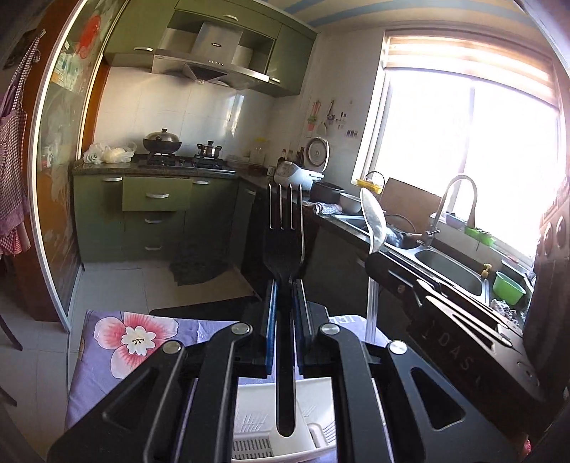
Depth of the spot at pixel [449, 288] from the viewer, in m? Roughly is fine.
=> ~0.12 m.
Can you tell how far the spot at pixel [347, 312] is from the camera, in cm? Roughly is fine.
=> ~87 cm.
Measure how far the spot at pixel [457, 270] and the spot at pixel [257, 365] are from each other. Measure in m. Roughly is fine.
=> ~1.14 m.
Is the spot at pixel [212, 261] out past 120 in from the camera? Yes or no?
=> No.
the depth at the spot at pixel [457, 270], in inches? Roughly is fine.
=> ~32 in.
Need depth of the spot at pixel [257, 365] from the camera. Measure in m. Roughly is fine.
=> ~0.07 m.
